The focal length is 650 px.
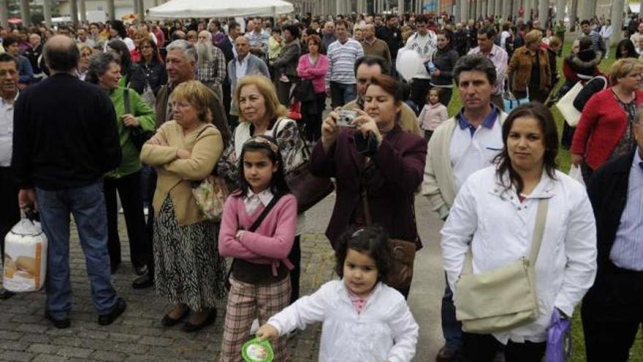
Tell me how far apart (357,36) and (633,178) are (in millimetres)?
9140

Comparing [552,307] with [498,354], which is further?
[498,354]

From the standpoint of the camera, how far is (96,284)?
5.16 m

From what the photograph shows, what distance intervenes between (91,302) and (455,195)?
3.32 meters

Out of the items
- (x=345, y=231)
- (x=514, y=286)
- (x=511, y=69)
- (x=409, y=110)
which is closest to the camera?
(x=514, y=286)

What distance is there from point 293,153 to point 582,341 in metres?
2.63

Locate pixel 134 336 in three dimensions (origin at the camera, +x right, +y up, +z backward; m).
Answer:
(-1.43, -1.18, -5.00)

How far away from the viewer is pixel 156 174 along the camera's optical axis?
5969mm

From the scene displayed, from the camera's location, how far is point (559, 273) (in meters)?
3.11

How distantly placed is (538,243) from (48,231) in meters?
3.64

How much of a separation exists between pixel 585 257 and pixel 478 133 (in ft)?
3.74

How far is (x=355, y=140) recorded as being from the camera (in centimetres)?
342

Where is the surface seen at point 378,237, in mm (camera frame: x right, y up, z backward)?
(286, -284, -3299)

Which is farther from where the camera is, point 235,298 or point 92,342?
point 92,342

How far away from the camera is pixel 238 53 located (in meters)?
10.5

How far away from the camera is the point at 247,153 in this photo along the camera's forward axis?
396cm

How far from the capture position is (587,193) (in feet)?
10.9

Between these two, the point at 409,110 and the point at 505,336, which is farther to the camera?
the point at 409,110

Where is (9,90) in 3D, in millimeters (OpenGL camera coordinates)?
(-2635, 766, -5531)

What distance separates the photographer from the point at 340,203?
12.7 ft

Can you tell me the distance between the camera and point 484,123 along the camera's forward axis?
155 inches

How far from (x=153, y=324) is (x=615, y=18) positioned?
3698 centimetres

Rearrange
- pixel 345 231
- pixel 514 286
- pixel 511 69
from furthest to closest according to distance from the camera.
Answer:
pixel 511 69, pixel 345 231, pixel 514 286
